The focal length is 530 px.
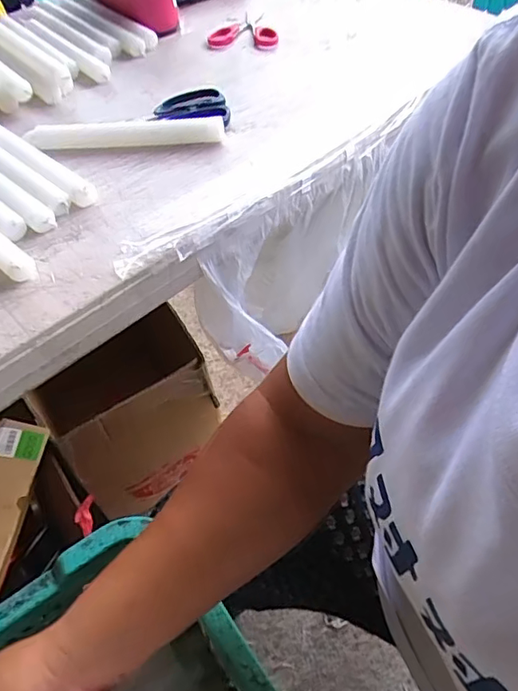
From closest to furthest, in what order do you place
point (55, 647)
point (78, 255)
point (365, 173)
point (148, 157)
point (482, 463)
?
point (482, 463), point (55, 647), point (78, 255), point (148, 157), point (365, 173)

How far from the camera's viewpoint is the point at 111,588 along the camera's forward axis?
1.081 feet

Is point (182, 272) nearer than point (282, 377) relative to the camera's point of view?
No

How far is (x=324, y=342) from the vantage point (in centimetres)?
29.7

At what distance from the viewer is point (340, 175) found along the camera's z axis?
0.54m

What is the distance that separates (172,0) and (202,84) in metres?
0.21

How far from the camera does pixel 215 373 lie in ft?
4.21

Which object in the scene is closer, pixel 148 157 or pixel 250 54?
pixel 148 157

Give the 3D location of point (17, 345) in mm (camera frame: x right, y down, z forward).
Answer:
(-177, 0, 385)

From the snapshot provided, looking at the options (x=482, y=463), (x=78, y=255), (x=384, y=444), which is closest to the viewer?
(x=482, y=463)

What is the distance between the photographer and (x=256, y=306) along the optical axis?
745 millimetres

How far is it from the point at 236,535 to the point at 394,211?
0.687ft

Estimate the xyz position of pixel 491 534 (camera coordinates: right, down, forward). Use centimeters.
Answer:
(7.4, 6.0, 16.8)

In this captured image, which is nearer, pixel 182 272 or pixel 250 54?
pixel 182 272

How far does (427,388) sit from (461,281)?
0.143 ft

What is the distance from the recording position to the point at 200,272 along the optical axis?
0.47m

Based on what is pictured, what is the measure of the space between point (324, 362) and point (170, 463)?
75.7 centimetres

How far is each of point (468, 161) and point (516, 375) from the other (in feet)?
0.29

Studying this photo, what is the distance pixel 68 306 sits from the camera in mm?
407

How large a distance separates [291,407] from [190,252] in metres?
0.19

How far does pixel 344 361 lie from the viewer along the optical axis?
0.943 feet

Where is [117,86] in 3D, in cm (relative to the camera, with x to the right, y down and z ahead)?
(-16.6, -30.4, 61.4)

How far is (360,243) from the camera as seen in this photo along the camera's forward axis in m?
0.27
